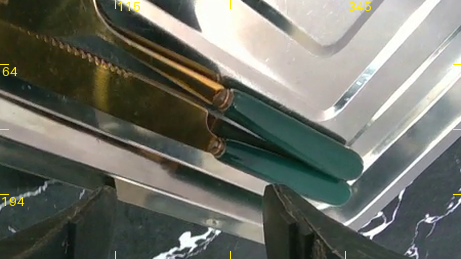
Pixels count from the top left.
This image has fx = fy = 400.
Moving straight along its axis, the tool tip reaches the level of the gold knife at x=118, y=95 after 0.7 inches.
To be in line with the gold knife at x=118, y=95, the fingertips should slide 0.9 inches to the left.
